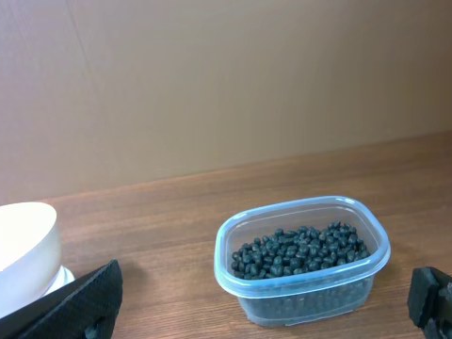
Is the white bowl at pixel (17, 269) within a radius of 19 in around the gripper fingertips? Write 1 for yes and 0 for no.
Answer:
1
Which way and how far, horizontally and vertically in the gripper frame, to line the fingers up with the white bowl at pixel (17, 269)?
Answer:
left by 8.9 in, then down by 4.8 in
